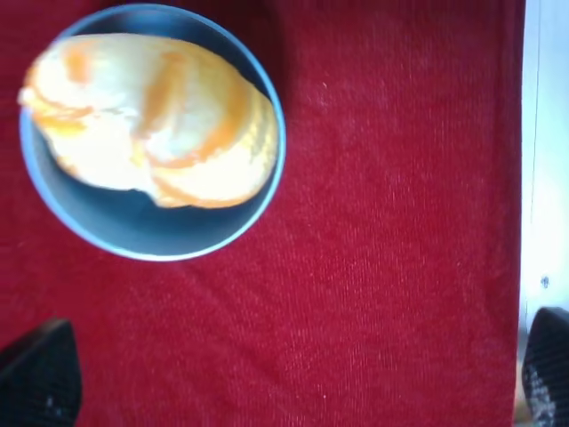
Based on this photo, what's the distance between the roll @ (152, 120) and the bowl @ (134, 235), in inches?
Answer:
Best guess: 3 inches.
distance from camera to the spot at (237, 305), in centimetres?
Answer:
The camera is 33 centimetres from the spot at (237, 305).
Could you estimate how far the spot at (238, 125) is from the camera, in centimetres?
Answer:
About 22 centimetres from the camera.
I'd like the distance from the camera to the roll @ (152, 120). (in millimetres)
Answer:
I'd say 214 millimetres.
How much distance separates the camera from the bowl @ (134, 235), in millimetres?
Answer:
Approximately 265 millimetres.
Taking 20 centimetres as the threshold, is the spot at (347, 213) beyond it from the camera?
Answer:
yes
